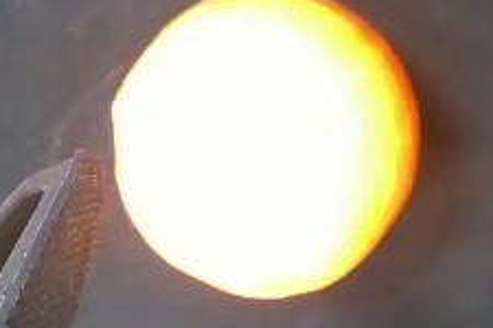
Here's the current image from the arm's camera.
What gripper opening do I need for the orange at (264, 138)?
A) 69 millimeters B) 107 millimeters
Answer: A) 69 millimeters
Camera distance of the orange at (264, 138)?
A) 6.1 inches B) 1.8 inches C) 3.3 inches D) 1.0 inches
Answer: A) 6.1 inches
